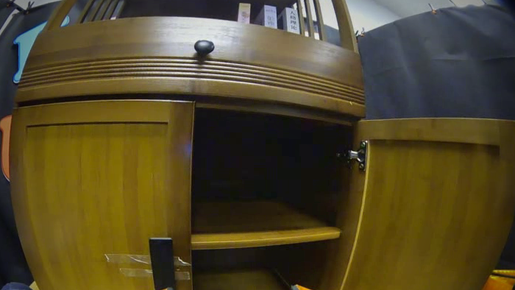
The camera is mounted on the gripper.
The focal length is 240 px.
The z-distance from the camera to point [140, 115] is 0.26 m.
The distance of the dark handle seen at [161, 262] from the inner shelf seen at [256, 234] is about 0.14 m.
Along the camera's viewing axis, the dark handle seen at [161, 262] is 0.24 m out.
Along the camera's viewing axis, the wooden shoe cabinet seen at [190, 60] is 0.29 m out.
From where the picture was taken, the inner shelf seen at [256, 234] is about 0.32 m away.
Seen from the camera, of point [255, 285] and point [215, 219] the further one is point [255, 285].
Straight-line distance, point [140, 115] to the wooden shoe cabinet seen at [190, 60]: 0.10 m.
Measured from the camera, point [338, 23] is 0.45 m away.
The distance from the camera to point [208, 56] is 0.30 m.
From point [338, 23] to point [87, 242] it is 0.65 m.
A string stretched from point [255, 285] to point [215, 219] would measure 0.32 m.
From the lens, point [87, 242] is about 0.23 m away.
